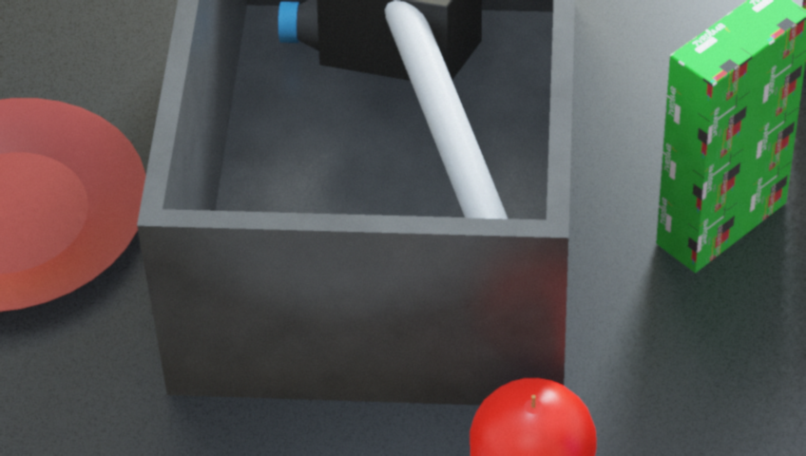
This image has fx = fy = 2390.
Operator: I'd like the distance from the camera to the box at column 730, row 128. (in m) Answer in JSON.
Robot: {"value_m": 1.54}
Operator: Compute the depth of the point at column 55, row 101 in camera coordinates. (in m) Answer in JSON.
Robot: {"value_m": 1.73}
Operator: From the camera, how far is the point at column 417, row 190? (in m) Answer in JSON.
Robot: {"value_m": 1.68}
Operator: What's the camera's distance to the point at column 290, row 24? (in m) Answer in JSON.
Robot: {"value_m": 1.74}
